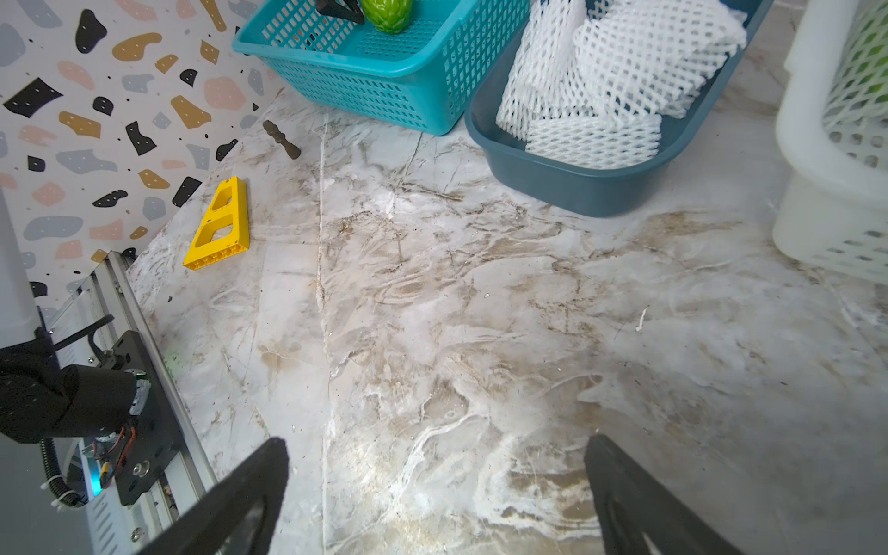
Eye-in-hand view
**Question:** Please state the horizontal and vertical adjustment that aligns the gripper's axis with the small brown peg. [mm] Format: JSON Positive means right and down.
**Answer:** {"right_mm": -214, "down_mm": -53}

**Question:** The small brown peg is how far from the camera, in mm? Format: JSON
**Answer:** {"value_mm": 418}

